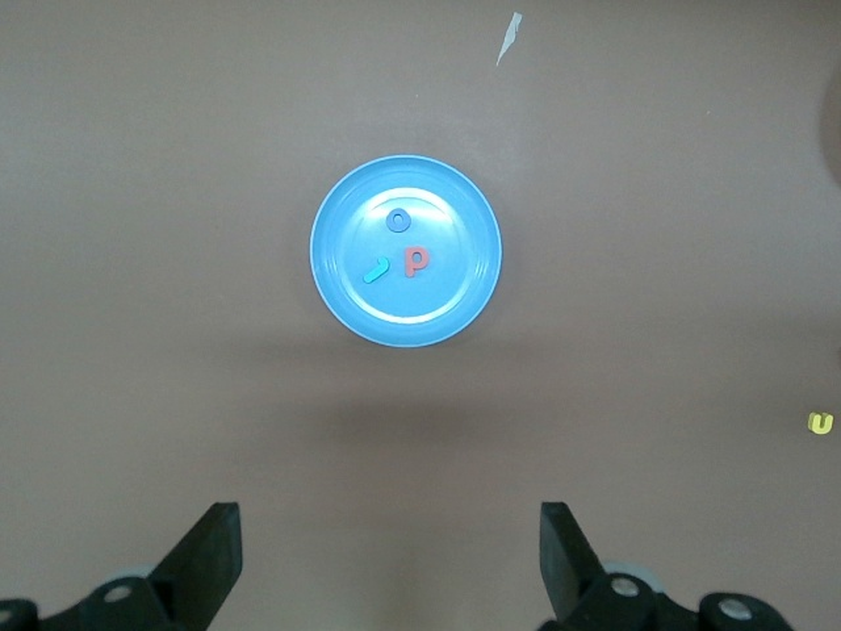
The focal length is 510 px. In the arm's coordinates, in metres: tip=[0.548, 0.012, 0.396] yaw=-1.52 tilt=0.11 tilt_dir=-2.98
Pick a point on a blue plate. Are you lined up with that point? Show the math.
Blue plate: pixel (404, 243)
Where the gripper would land: (410, 308)
Gap right in the image ≈ -0.006 m
Gap up in the image ≈ 0.068 m
Image right, in the arm's axes = (cos(yaw), sin(yaw)) = (cos(-1.52), sin(-1.52)) = (0.051, -0.999)
Image up, in the arm's axes = (-sin(yaw), cos(yaw)) = (0.999, 0.051)
Move = gap right × image right + gap up × image up = -0.006 × (0.051, -0.999) + 0.068 × (0.999, 0.051) = (0.068, 0.009) m
Goal = tip + move = (0.548, 0.012) + (0.068, 0.009) = (0.616, 0.021) m
Distance to move = √(0.068² + 0.009²) = 0.069 m
Lined up (within 0.02 m)? 0.069 ≥ 0.02, so no
